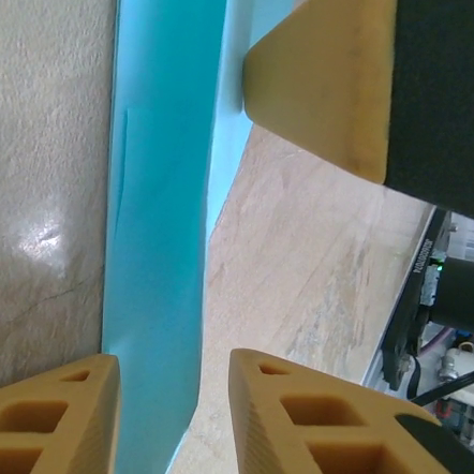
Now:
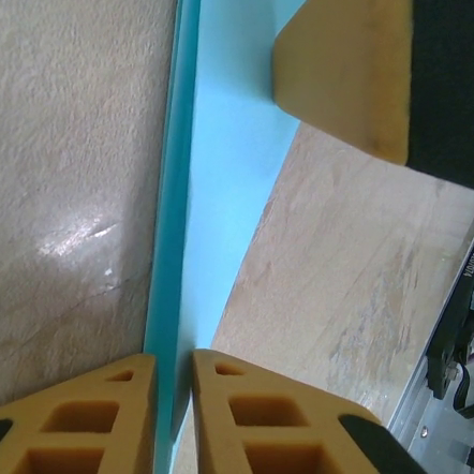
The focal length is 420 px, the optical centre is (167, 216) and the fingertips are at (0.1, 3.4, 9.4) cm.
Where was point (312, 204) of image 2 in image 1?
[263, 206]
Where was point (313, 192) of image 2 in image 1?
[264, 195]
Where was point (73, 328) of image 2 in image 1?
[26, 332]
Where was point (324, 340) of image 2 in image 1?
[280, 337]
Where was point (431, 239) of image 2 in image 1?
[381, 238]
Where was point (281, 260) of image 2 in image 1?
[234, 260]
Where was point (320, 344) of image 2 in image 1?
[276, 341]
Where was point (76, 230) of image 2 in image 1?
[27, 234]
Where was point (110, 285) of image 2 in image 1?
[63, 289]
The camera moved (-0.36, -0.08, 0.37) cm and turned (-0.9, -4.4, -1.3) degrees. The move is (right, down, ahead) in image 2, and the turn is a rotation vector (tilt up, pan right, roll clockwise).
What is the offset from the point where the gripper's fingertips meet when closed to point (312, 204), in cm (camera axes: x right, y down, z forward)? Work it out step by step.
In image 1: (263, 206)
Lens distortion: small
Without the rotation = (263, 206) rotated by (0.9, 4.4, 1.3) degrees = (298, 202)
Disparity in x = 298 - 312 = -14 px
Pixels from centre = 298 - 167 = 131 px
Depth = (focal length * move right - pixels from centre * move ahead) / disparity = (420 * (-0.36) - 131 * 0.37) / (-14) = (-151.2 - 48.47) / (-14) = -199.67 / (-14) = 14.3 cm
Right of the camera = (x - centre x) * depth / focal length = (312 - 167) * 14.3 / 420 = 4.9 cm
Down from the camera = (y - centre y) * depth / focal length = (204 - 216) * 14.3 / 420 = -0.4 cm
Offset = (right, down, depth) - fingertips = (4.9, -0.4, 14.3) - (0.1, 3.4, 9.4) = (4.8, -3.8, 4.9) cm
Would the fingertips close on that exact spot? no
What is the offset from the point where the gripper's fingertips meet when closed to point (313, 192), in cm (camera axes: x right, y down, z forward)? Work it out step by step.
In image 1: (264, 195)
Lens distortion: small
Without the rotation = (264, 195) rotated by (0.9, 4.4, 1.3) degrees = (299, 190)
Disparity in x = 299 - 313 = -14 px
Pixels from centre = 299 - 167 = 132 px
Depth = (focal length * move right - pixels from centre * move ahead) / disparity = (420 * (-0.36) - 132 * 0.37) / (-14) = (-151.2 - 48.84) / (-14) = -200.04 / (-14) = 14.3 cm
Right of the camera = (x - centre x) * depth / focal length = (313 - 167) * 14.3 / 420 = 5.0 cm
Down from the camera = (y - centre y) * depth / focal length = (192 - 216) * 14.3 / 420 = -0.8 cm
Offset = (right, down, depth) - fingertips = (5.0, -0.8, 14.3) - (0.1, 3.4, 9.4) = (4.9, -4.2, 4.9) cm
Would the fingertips close on that exact spot? no
